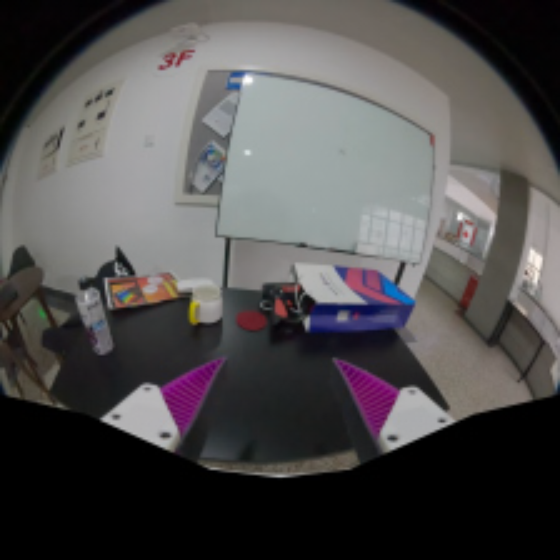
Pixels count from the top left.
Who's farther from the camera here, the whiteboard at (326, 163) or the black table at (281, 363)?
Out of the whiteboard at (326, 163) and the black table at (281, 363), the one further from the camera is the whiteboard.
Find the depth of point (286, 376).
Measured from the camera, point (286, 376) is 46 cm away.
